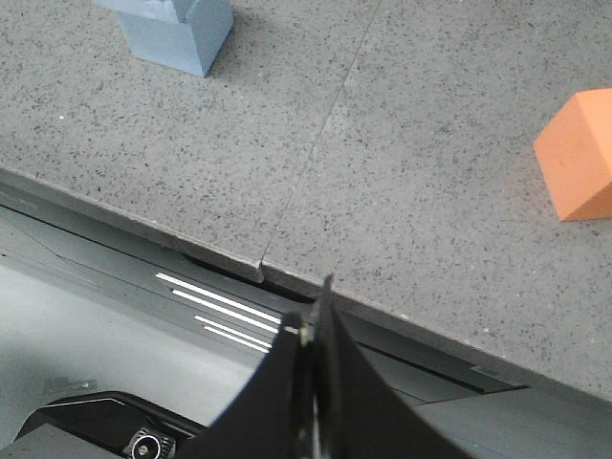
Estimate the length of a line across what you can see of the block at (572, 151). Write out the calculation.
Physical size ~ 7.8 cm
Opposite edges: (572, 97), (572, 219)
Size in the image = 219 - 97 = 122 px
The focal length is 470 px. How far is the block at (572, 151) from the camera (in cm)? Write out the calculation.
Depth = focal length * physical size / size in the image = 470 * 7.8 / 122 = 30.0 cm
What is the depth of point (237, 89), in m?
0.36
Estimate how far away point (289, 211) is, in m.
0.32
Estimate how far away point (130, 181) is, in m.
0.32
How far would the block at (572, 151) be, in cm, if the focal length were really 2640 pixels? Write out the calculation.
Depth = focal length * physical size / size in the image = 2640 * 7.8 / 122 = 168.8 cm
